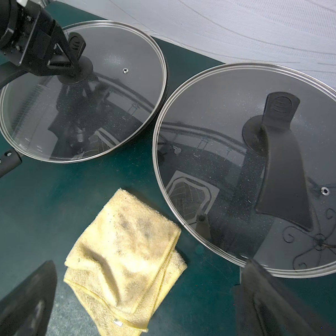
- Checking: how far is the surface at column 63, row 227 from my camera right now?
Options: 5.7 inches | 12.6 inches
- 12.6 inches
- Depth to the surface at column 280, row 75, please.
Options: 3.5 inches | 13.8 inches | 6.9 inches
- 13.8 inches
- What is the Euclidean distance between the surface at column 97, row 253 and the surface at column 39, row 258?
Options: 7.9 inches | 14.9 inches | 4.2 inches
- 4.2 inches
- In this picture, how far from the camera is the surface at column 39, row 258?
Options: 6.5 inches | 21.1 inches | 11.7 inches
- 11.7 inches
